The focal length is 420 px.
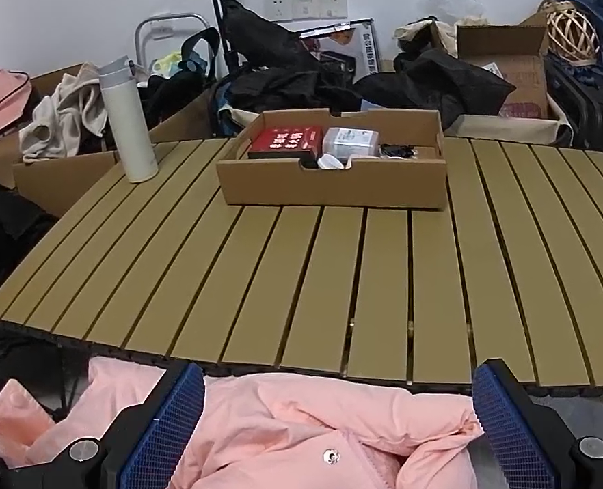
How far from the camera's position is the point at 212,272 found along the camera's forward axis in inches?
19.44

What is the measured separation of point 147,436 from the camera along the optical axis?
0.08 m

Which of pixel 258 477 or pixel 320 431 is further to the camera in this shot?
pixel 320 431

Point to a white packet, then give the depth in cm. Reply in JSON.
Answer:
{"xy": [351, 140], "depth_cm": 64.1}

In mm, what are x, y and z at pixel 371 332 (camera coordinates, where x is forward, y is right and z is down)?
(392, 66, 85)

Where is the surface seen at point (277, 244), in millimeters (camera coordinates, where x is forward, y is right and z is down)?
(520, -29, 0)

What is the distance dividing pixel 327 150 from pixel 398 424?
1.482ft

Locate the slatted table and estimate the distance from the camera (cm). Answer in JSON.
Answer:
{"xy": [381, 280], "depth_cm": 44.9}

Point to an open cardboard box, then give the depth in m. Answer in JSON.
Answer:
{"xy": [333, 188], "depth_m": 0.551}

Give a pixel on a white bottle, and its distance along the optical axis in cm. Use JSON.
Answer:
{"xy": [128, 126], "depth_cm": 65.9}

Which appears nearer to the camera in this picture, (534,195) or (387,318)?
(387,318)

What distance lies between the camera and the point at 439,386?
338 mm

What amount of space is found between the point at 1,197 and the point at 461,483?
1054 mm

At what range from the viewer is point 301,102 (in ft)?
2.85

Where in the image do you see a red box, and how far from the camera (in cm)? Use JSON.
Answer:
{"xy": [286, 141], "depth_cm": 69.0}

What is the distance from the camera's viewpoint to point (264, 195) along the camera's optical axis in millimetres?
584

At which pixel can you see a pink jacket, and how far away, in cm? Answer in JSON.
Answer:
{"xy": [278, 471], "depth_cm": 25.4}

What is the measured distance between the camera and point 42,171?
89.9cm

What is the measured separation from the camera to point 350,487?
25.0cm

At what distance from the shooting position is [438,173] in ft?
1.64

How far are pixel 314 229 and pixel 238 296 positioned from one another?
0.455ft

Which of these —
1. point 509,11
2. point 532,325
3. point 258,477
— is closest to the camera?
point 258,477

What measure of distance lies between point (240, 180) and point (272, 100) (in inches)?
16.65
